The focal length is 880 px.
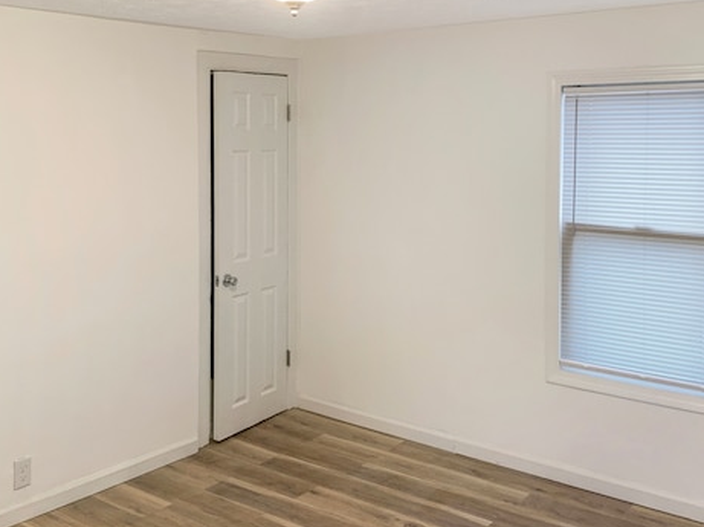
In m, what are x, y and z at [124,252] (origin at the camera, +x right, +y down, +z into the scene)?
(-1.13, -0.05, 4.32)

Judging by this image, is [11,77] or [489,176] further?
[489,176]

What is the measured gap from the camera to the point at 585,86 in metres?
4.17

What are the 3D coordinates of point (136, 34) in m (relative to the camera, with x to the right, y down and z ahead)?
(-1.05, -1.12, 4.27)

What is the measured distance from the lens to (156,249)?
449 cm

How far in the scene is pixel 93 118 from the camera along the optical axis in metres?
4.11

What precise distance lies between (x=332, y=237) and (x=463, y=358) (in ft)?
3.65

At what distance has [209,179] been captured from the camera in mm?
4788

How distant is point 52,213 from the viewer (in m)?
3.96

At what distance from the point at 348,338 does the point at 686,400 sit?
2000 mm

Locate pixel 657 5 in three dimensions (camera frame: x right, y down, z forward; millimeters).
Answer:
(1339, -1131, 3890)

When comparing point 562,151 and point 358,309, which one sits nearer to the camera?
point 562,151

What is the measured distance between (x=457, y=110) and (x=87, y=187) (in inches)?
75.5

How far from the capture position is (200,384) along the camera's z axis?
4.83m

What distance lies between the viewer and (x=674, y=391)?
4033 millimetres

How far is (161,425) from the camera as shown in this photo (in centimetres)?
462

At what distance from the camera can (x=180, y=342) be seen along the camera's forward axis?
4.68m

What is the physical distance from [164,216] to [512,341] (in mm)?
1912

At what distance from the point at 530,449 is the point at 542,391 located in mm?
326

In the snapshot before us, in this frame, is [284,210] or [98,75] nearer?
[98,75]

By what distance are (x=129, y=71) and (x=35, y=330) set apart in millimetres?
1326
